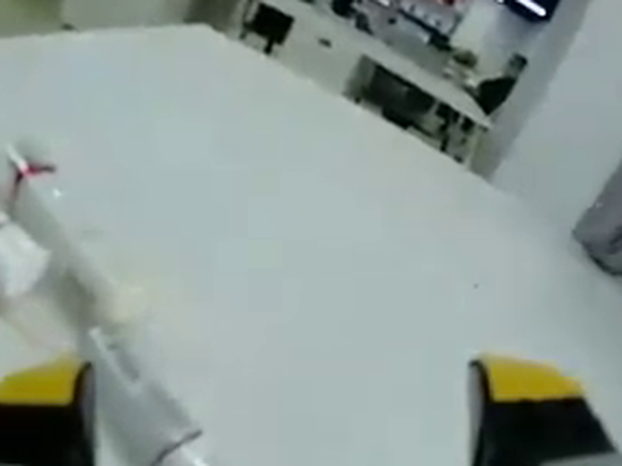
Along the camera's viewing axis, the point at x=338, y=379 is 13 inches out.
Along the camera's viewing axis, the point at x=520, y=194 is 100 inches out.
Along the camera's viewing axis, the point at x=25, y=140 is 14 inches out.
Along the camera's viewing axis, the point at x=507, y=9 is 174 inches out.
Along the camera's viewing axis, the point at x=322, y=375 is 13 inches out.
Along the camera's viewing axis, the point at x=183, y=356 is 11 inches out.
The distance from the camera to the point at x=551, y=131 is 92 inches.
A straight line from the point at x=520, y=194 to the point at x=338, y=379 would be 101 inches long.
